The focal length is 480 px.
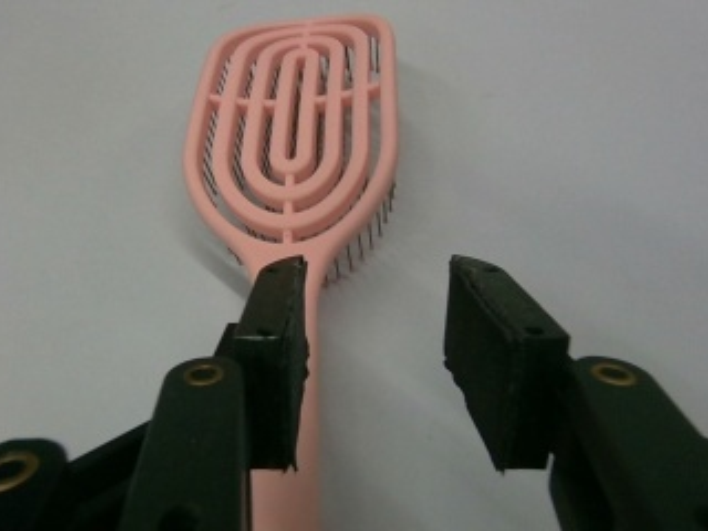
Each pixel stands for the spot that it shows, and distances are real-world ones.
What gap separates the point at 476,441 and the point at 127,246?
5.47 inches

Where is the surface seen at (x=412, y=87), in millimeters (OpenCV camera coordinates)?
(26, -80, 217)

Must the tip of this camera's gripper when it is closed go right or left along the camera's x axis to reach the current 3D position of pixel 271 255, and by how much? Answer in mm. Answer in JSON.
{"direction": "left", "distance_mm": 30}

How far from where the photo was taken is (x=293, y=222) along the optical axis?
0.149m

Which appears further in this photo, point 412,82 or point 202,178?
point 412,82

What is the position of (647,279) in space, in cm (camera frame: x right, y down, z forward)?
(10.2, 0.5, 17.0)

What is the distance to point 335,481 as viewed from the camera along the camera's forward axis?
0.138 metres

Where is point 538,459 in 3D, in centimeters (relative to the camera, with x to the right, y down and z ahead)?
(2.9, 3.1, 7.7)

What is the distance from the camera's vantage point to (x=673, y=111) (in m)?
0.209

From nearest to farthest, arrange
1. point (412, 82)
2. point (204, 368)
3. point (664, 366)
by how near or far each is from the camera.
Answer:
point (204, 368)
point (664, 366)
point (412, 82)

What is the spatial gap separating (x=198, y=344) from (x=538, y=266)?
12.1cm

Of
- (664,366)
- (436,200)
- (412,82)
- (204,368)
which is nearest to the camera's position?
(204,368)

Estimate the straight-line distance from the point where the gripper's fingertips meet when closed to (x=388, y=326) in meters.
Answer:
0.051

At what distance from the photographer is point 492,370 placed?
0.078 metres

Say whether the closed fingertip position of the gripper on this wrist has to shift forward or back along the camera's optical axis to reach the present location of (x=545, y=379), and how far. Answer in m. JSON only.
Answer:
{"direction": "back", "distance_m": 0.040}

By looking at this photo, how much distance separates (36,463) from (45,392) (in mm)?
118

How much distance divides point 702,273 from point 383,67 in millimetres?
132

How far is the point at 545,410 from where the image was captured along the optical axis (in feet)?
0.243

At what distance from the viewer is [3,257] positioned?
0.175 m

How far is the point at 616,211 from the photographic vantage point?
0.604 feet

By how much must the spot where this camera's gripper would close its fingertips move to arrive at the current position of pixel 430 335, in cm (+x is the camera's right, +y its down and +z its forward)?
(2.1, 1.7, 4.8)

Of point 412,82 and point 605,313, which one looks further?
point 412,82

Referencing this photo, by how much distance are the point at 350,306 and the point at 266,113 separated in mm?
73

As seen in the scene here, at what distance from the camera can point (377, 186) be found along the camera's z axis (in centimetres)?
14.8

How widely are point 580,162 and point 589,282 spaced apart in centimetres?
5.5

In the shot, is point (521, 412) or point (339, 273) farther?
point (339, 273)

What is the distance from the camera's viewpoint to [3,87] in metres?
0.219
